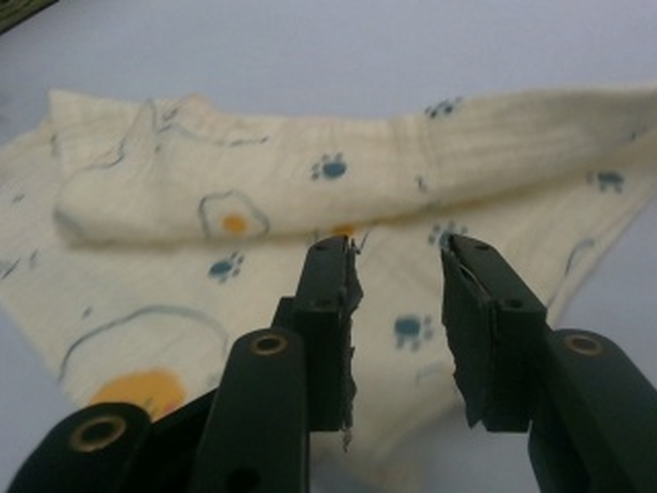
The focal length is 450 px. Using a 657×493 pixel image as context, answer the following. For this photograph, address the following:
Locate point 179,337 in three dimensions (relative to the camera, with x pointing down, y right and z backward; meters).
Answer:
(0.037, -0.060, -0.184)

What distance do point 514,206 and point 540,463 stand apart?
0.146m

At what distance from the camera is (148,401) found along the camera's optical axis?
0.563 ft

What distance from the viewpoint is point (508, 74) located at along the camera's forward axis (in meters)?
0.244

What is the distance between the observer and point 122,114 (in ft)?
0.874

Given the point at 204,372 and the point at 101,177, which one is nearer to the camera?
the point at 204,372

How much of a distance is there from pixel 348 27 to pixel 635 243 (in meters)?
0.216

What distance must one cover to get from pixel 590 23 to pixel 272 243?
0.236 metres

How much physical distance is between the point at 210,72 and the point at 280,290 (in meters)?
0.167

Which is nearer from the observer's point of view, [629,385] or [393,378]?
[629,385]

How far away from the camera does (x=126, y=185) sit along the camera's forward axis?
22.3 centimetres

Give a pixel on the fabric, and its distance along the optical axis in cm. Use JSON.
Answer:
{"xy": [337, 185], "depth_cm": 19.8}

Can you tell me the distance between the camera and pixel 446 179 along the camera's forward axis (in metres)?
0.189

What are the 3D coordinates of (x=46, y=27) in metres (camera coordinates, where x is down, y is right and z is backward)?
(-0.161, -0.206, -0.341)

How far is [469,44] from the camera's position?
26.4 cm

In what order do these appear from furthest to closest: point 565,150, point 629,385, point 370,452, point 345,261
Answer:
1. point 565,150
2. point 370,452
3. point 345,261
4. point 629,385

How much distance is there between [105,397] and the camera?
0.575ft

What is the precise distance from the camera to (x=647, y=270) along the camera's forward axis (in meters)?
0.170
